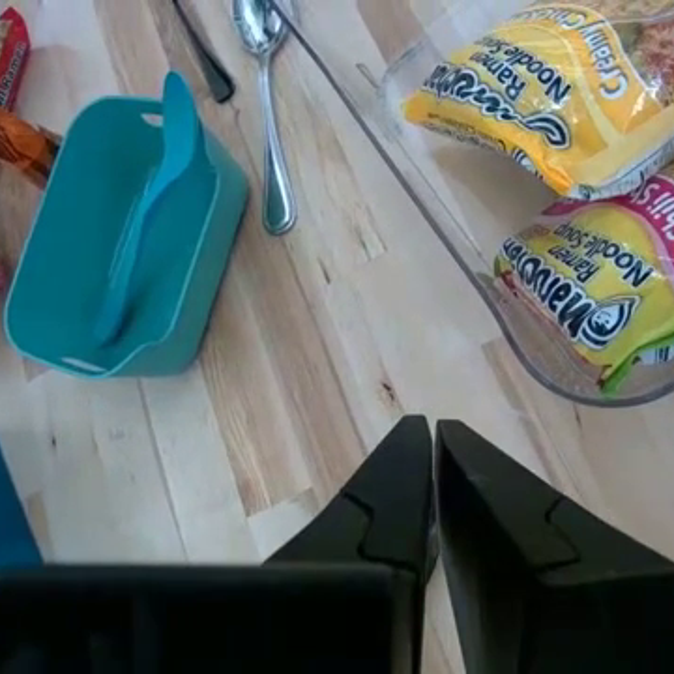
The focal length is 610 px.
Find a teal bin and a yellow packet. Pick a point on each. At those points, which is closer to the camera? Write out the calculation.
Teal bin: pixel (111, 150), depth ≈ 37.0 cm
Yellow packet: pixel (586, 90), depth ≈ 21.9 cm
Comparison: 21.9 < 37.0
Closer to the camera: yellow packet
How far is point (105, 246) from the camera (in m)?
0.387
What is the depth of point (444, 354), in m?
0.306
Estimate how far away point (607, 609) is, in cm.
4.4
